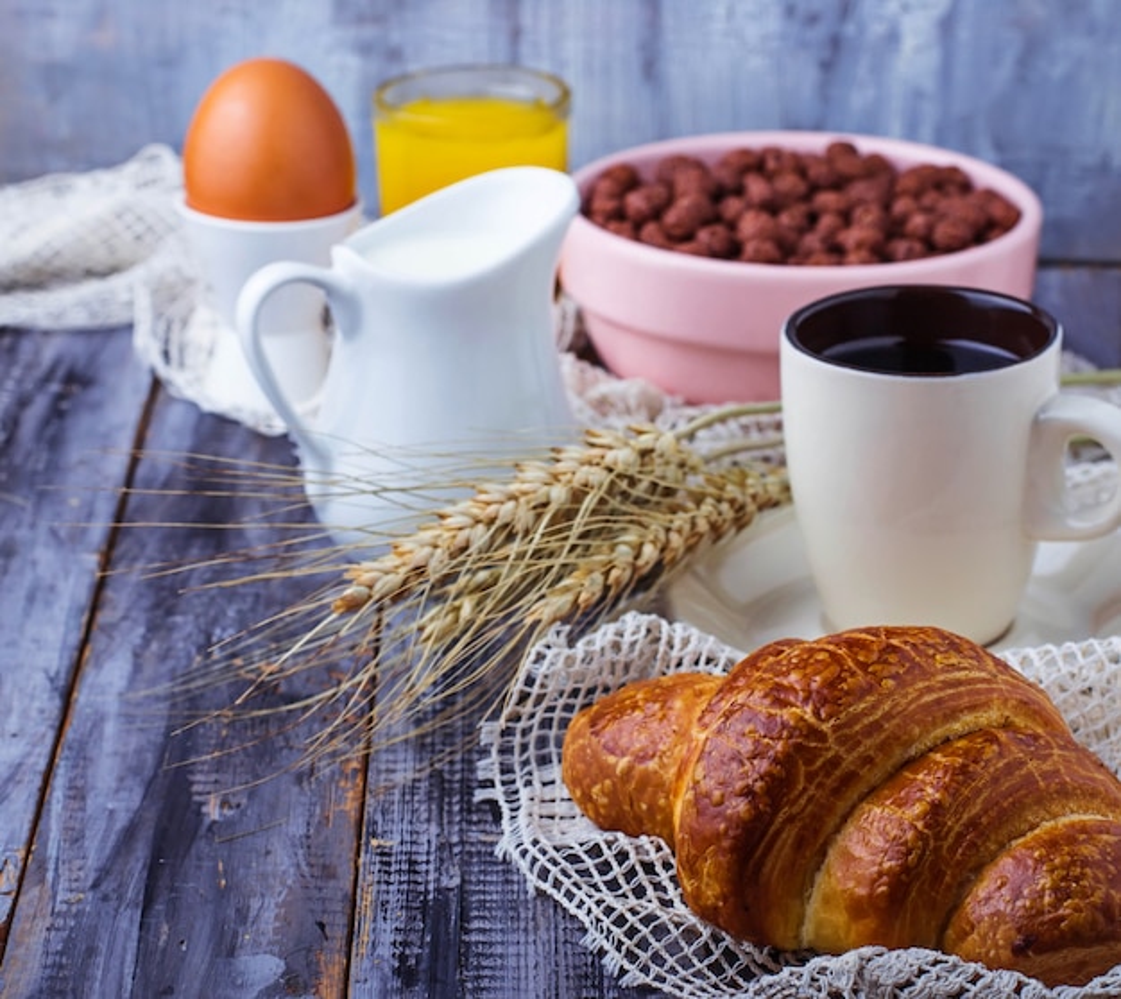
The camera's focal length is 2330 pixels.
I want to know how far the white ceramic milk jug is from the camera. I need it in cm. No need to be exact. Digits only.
55
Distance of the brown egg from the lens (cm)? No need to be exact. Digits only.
63
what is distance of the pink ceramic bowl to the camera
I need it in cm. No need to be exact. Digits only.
61
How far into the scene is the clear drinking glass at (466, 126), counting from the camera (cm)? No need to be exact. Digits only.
67
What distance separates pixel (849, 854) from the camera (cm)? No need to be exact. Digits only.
44
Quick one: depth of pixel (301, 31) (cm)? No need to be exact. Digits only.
76
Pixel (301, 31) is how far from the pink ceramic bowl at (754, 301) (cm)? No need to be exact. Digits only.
23
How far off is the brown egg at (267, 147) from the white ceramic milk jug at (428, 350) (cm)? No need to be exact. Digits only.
11
